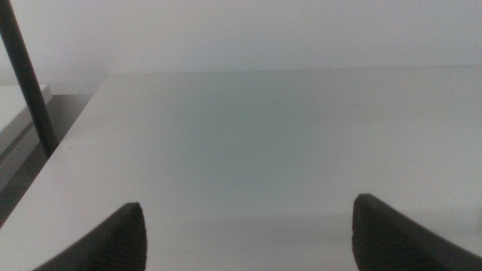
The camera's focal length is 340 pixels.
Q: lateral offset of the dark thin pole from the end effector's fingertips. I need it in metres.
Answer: left by 0.263 m
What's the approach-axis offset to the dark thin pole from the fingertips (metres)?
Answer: 0.300 m
